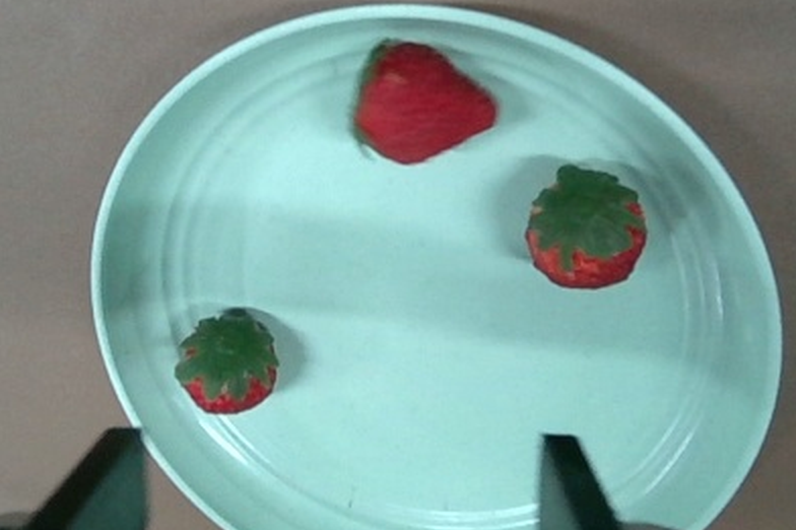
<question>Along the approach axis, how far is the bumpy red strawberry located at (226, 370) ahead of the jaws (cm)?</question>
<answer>Looks like 8.0 cm.</answer>
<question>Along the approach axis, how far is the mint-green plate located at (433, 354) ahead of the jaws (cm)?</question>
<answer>Looks like 8.7 cm.</answer>
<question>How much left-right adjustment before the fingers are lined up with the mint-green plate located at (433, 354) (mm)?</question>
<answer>That's 23 mm to the right.</answer>
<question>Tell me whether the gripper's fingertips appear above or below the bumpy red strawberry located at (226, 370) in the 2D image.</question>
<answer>The gripper's fingertips appear below the bumpy red strawberry located at (226, 370) in the 2D image.</answer>
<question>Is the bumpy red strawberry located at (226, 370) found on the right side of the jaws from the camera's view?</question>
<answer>no</answer>
